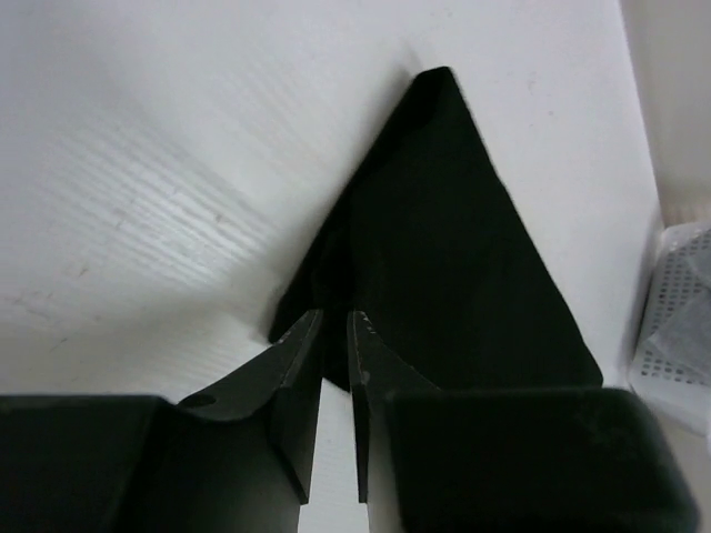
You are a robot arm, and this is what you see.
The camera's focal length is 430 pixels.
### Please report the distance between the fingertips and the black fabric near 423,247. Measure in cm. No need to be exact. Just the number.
10

